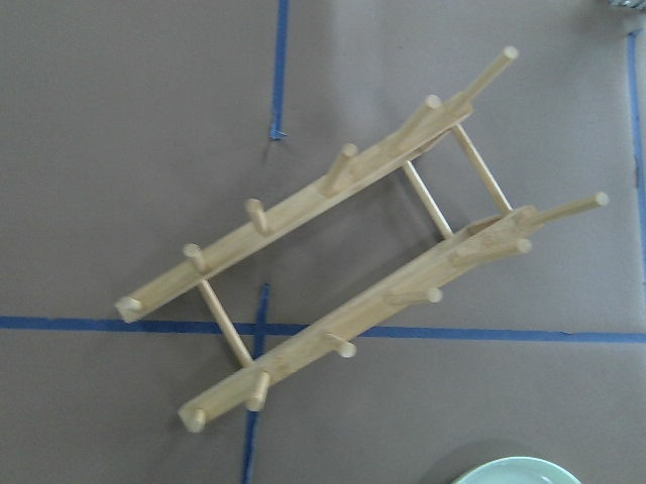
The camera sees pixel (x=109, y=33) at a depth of 44.1cm.
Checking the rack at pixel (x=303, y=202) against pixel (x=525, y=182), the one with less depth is the rack at pixel (x=303, y=202).
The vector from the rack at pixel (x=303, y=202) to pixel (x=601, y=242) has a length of 30.9cm.
